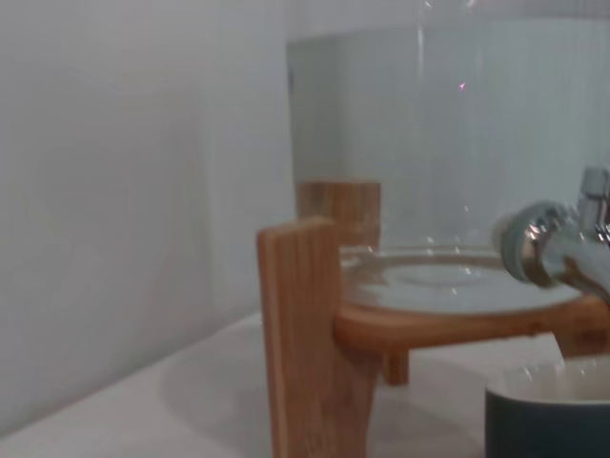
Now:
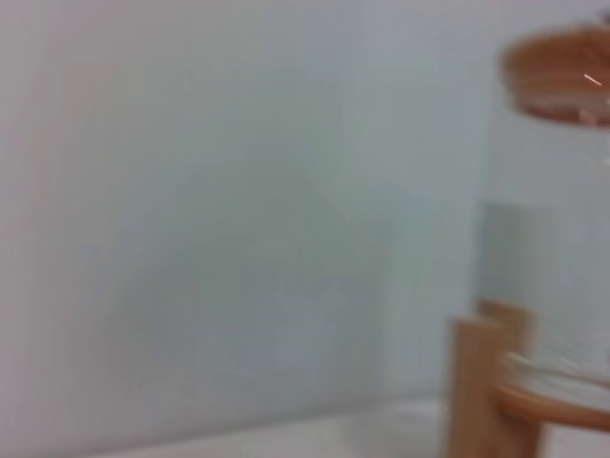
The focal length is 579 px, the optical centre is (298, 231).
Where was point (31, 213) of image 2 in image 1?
out of view
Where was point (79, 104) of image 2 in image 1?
out of view
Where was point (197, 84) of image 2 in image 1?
out of view
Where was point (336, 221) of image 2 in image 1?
[95, 113]
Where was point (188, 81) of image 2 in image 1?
out of view
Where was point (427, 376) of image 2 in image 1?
hidden
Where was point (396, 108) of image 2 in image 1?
out of view
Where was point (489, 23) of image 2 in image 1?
out of view
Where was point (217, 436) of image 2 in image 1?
out of view
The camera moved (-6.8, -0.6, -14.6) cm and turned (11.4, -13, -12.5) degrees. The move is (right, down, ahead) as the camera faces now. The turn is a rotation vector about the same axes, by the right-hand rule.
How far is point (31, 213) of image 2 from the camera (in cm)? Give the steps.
In image 1: out of view, so can't triangulate
Depth by eye ~ 39.7 cm
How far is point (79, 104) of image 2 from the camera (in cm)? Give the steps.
In image 1: out of view, so can't triangulate
Depth by eye ~ 40.2 cm
